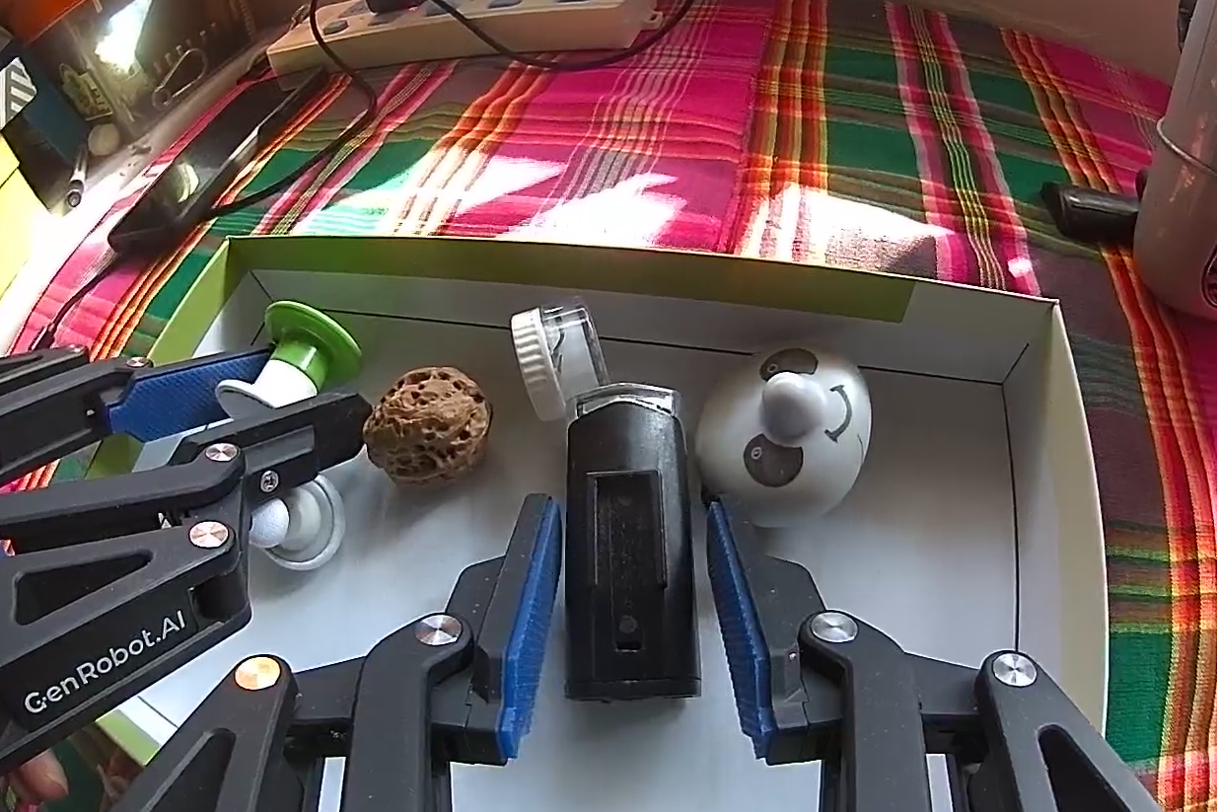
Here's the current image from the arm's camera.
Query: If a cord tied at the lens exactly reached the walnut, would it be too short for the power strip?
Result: Yes
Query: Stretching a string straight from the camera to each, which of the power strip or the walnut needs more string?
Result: The power strip
